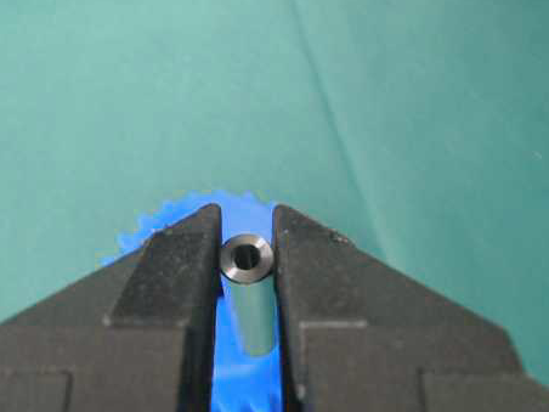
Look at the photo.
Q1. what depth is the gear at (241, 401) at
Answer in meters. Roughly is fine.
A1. 0.23 m

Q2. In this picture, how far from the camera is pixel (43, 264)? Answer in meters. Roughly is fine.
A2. 0.29 m

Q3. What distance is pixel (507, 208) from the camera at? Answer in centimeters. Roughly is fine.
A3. 30 cm

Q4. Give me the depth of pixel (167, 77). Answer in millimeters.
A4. 333 mm

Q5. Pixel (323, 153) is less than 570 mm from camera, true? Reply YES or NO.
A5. YES

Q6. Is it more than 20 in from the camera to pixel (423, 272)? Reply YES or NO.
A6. NO

